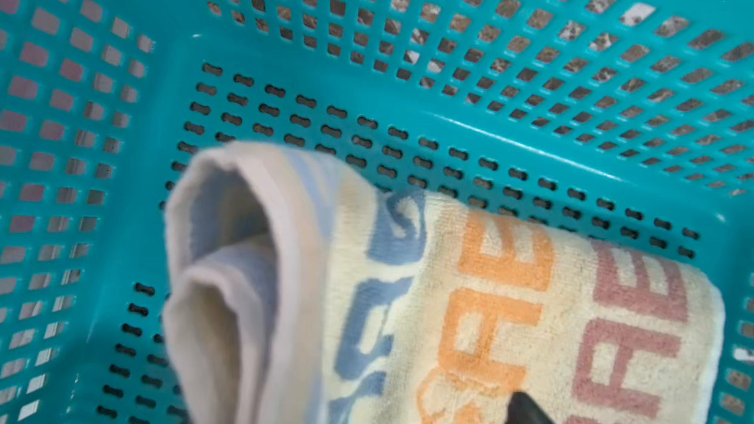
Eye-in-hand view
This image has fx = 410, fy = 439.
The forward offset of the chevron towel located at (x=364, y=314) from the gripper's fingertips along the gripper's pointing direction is 5 centimetres.
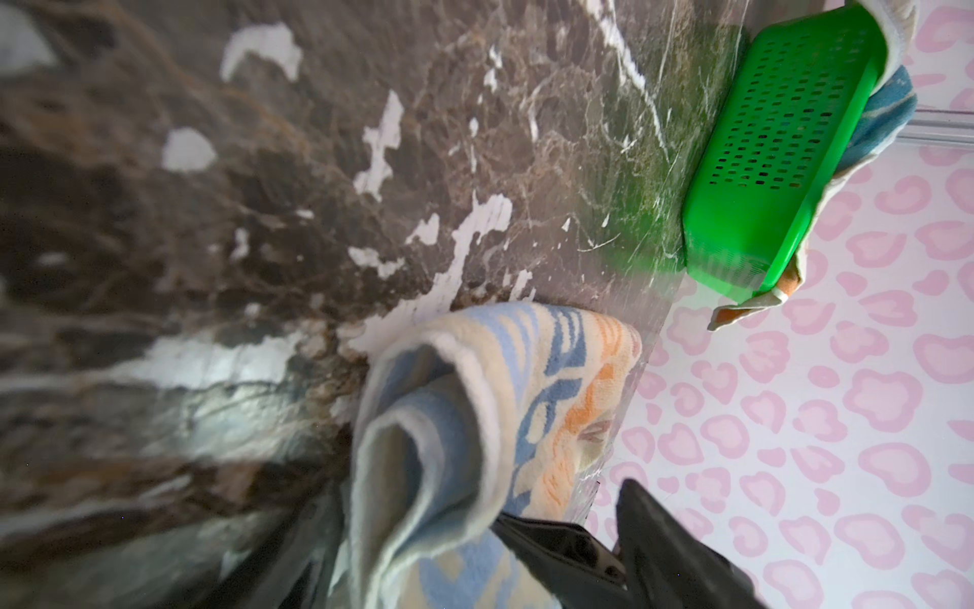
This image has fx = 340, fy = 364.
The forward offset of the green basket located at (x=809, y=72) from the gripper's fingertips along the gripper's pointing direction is 28 centimetres.
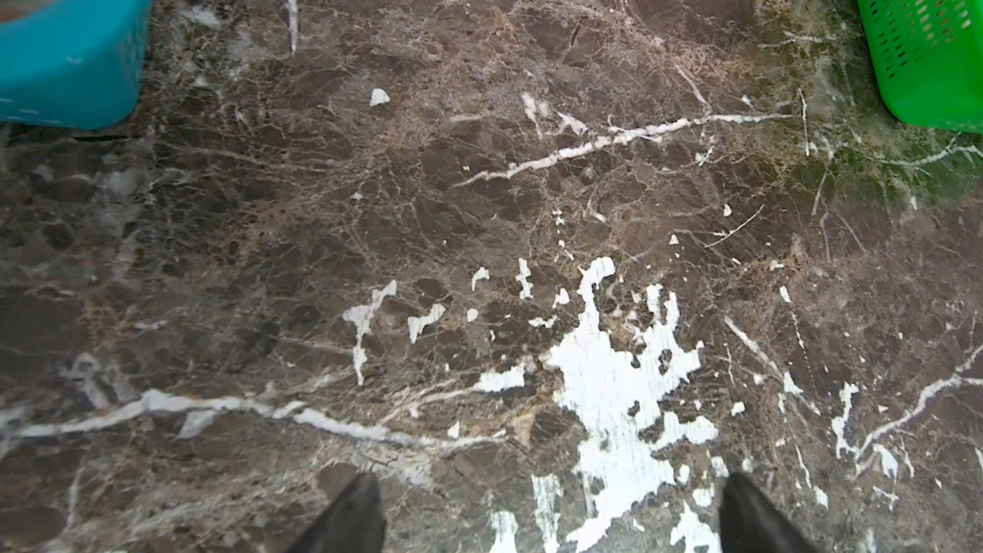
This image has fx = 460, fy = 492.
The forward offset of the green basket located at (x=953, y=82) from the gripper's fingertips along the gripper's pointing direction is 30 centimetres.
